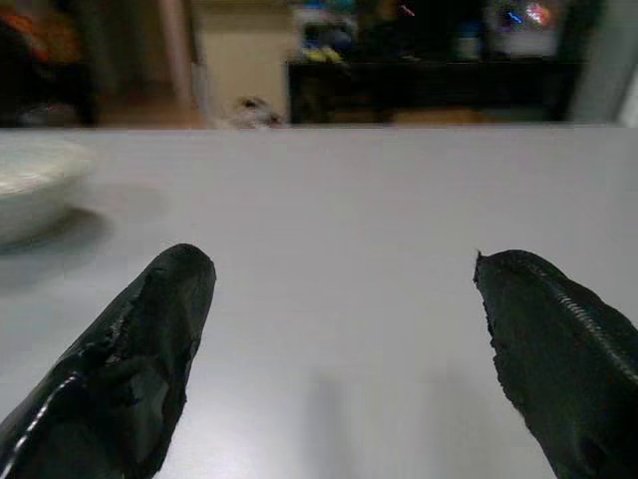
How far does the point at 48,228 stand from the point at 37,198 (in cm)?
5.5

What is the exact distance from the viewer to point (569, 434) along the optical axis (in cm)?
6.9

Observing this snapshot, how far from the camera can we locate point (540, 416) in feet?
0.25

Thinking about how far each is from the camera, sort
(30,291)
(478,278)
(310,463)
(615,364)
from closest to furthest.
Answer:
(615,364) < (478,278) < (310,463) < (30,291)

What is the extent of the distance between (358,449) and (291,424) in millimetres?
35

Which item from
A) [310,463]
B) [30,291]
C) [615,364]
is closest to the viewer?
[615,364]

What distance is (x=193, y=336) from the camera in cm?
8.9

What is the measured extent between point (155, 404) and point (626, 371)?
74 millimetres

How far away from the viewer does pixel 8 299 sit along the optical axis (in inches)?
11.41

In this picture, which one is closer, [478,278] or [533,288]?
[533,288]

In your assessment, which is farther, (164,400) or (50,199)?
(50,199)

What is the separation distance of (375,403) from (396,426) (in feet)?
0.06

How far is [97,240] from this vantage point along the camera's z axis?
14.17 inches

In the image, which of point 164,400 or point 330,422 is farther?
point 330,422

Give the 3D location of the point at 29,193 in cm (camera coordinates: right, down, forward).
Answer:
(-22.6, -3.3, 31.4)

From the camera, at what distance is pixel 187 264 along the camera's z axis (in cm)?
8.8

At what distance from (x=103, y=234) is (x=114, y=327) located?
0.35 m

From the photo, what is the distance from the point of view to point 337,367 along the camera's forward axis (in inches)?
9.19

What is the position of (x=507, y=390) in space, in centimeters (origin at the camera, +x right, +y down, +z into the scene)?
(4.2, 3.4, 8.9)

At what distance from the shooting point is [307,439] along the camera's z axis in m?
0.20

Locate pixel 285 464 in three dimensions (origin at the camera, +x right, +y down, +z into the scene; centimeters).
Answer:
(-1.5, 10.5, 18.5)

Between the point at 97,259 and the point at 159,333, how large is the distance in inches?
12.06

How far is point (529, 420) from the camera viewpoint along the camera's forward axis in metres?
0.08
